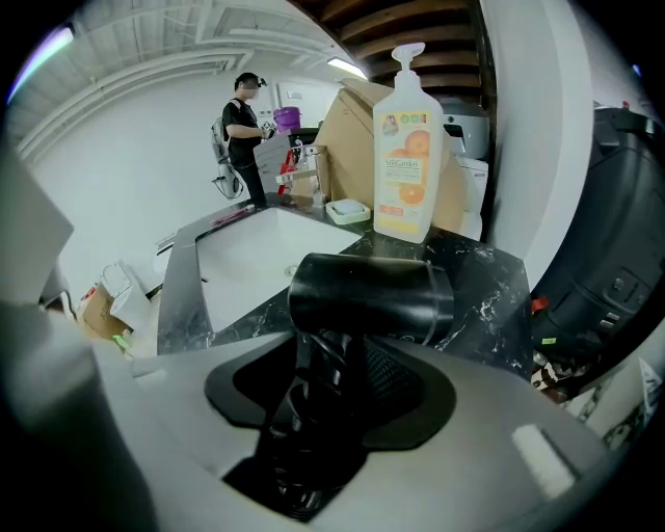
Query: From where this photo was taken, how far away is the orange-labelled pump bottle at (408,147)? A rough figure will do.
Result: 17cm
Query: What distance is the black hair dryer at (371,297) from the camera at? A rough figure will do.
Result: 10cm
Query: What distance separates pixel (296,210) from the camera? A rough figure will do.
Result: 47cm
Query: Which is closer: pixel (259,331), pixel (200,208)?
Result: Pixel (259,331)
